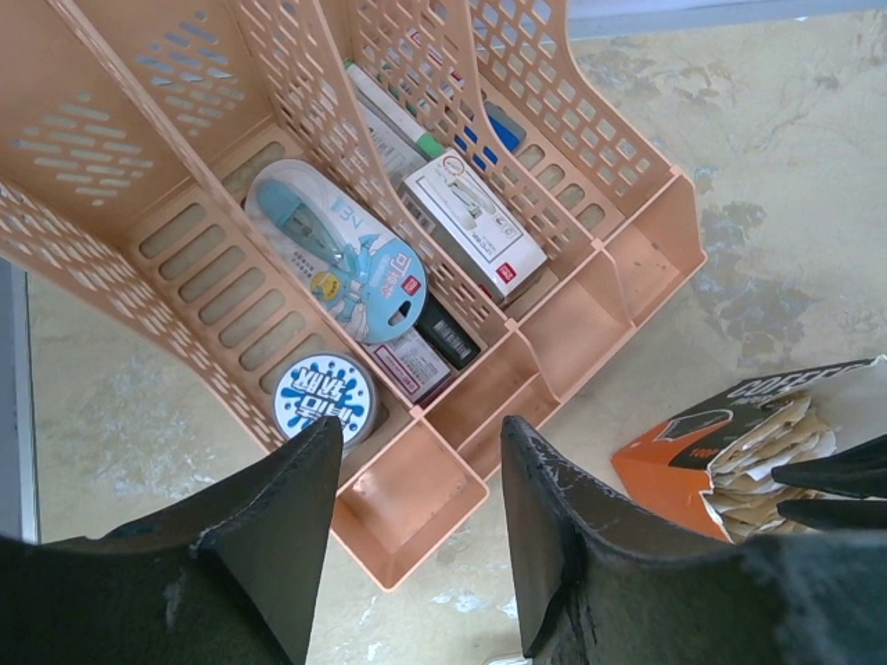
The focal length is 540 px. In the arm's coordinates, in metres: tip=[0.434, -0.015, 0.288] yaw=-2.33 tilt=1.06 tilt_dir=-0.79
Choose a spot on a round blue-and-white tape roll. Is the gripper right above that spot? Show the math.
Round blue-and-white tape roll: at (323, 398)
Where the gripper would land: (414, 449)
Gap right in the image ≈ -0.057 m
Gap up in the image ≈ 0.030 m
Image right, in the arm's axes = (cos(yaw), sin(yaw)) = (cos(-2.33), sin(-2.33)) = (-0.688, -0.725)
Image up, in the arm's axes = (-sin(yaw), cos(yaw)) = (0.725, -0.688)
Move = gap right × image right + gap up × image up = -0.057 × (-0.688, -0.725) + 0.030 × (0.725, -0.688) = (0.061, 0.021) m
Goal = tip + move = (0.434, -0.015) + (0.061, 0.021) = (0.495, 0.006) m
Distance to move = √(0.061² + 0.021²) = 0.065 m
Lined up (within 0.02 m)? 0.065 ≥ 0.02, so no
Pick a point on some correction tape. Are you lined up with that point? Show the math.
Correction tape: at (340, 243)
Where the gripper would land: (414, 449)
Gap right in the image ≈ -0.056 m
Gap up in the image ≈ 0.148 m
Image right, in the arm's axes = (cos(yaw), sin(yaw)) = (cos(-2.33), sin(-2.33)) = (-0.688, -0.725)
Image up, in the arm's axes = (-sin(yaw), cos(yaw)) = (0.725, -0.688)
Move = gap right × image right + gap up × image up = -0.056 × (-0.688, -0.725) + 0.148 × (0.725, -0.688) = (0.146, -0.061) m
Goal = tip + move = (0.434, -0.015) + (0.146, -0.061) = (0.580, -0.076) m
Distance to move = √(0.146² + (-0.061)²) = 0.158 m
Lined up (within 0.02 m)? 0.158 ≥ 0.02, so no
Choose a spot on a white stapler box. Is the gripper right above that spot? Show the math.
White stapler box: at (471, 222)
Where the gripper would land: (414, 449)
Gap right in the image ≈ 0.039 m
Gap up in the image ≈ 0.158 m
Image right, in the arm's axes = (cos(yaw), sin(yaw)) = (cos(-2.33), sin(-2.33)) = (-0.688, -0.725)
Image up, in the arm's axes = (-sin(yaw), cos(yaw)) = (0.725, -0.688)
Move = gap right × image right + gap up × image up = 0.039 × (-0.688, -0.725) + 0.158 × (0.725, -0.688) = (0.088, -0.137) m
Goal = tip + move = (0.434, -0.015) + (0.088, -0.137) = (0.522, -0.152) m
Distance to move = √(0.088² + (-0.137)²) = 0.163 m
Lined up (within 0.02 m)? 0.163 ≥ 0.02, so no
